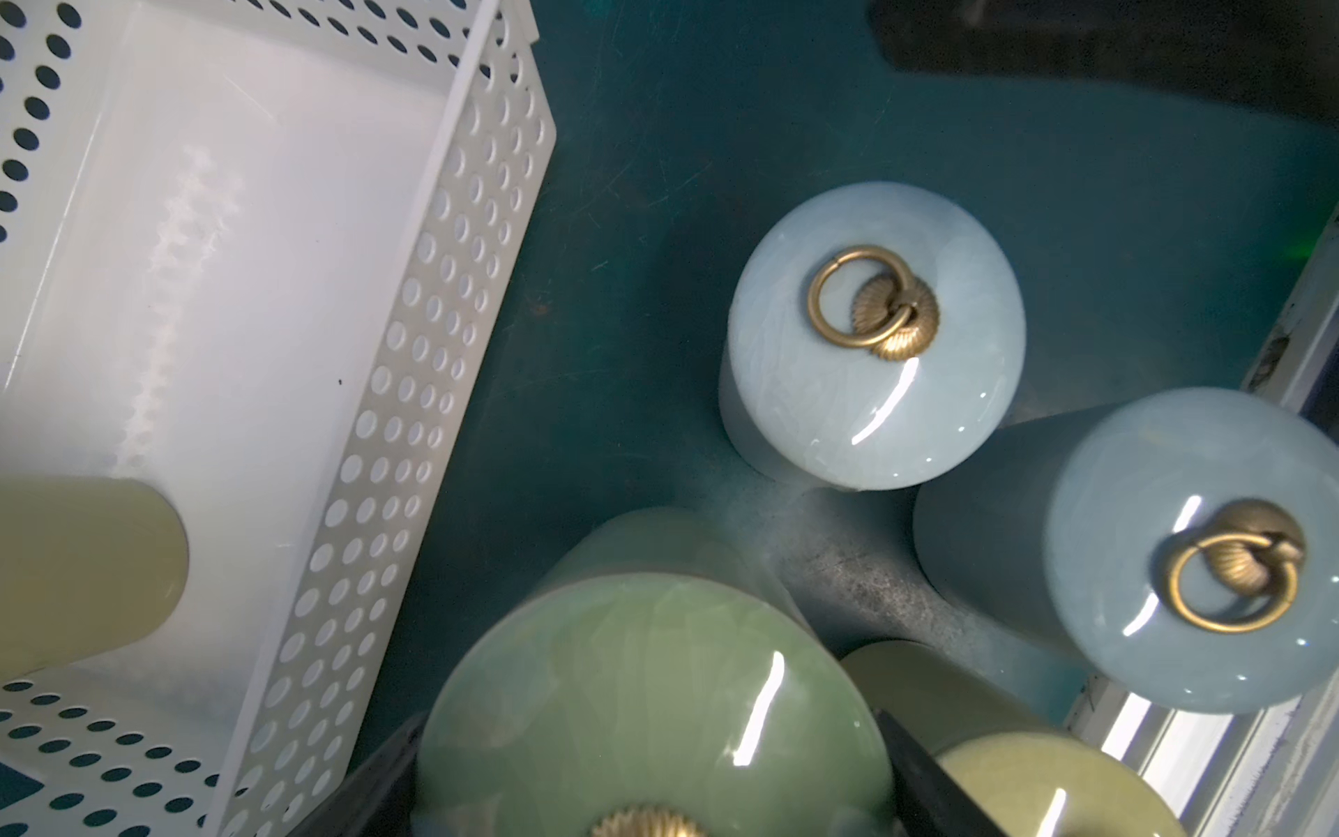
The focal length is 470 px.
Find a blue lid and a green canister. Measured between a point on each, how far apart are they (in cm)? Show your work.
Blue lid: pixel (818, 405), depth ≈ 12.5 cm
Green canister: pixel (651, 710), depth ≈ 6.6 cm
Offset in the image plane ≈ 6.3 cm
Depth offset = 12.5 − 6.6 = 5.9 cm
Straight-line distance = √(offset in the image plane² + depth offset²) = √(6.3² + 5.9²) = 8.6 cm
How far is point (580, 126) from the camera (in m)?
0.224
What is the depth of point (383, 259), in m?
0.227
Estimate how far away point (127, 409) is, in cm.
23.1
